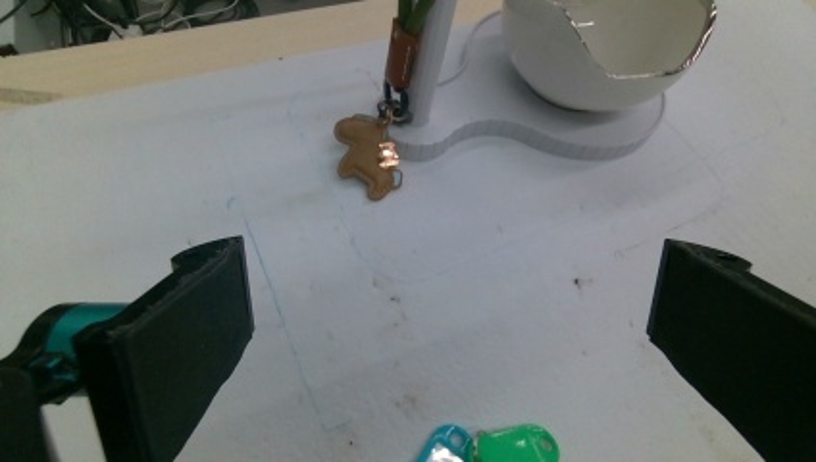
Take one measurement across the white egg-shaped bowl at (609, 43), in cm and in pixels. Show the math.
True size ~ 11.9 cm
Edges: (510, 55), (699, 55)
Size in pixels = 699 - 510 = 189 px
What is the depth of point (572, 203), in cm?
29.0
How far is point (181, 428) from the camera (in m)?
0.066
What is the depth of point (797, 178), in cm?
33.4
